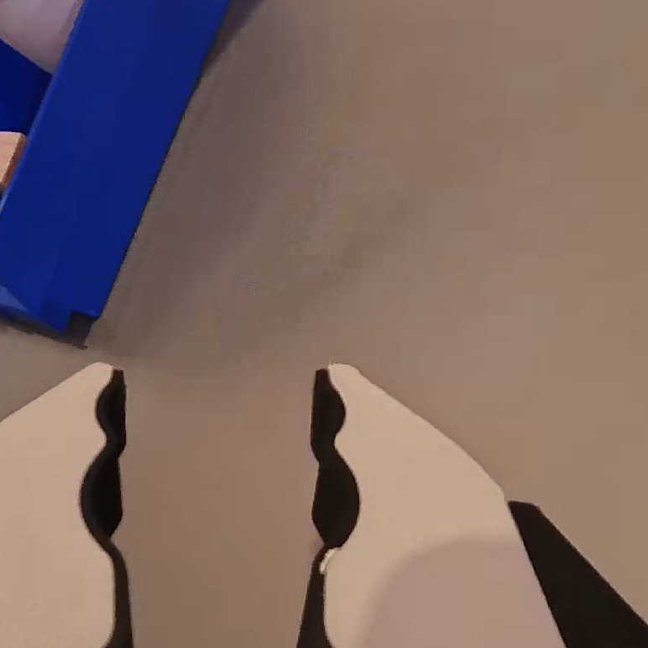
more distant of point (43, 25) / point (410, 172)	point (43, 25)
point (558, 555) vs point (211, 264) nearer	point (558, 555)
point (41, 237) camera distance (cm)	37.6
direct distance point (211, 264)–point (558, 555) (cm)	34.2
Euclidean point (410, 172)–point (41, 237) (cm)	20.4
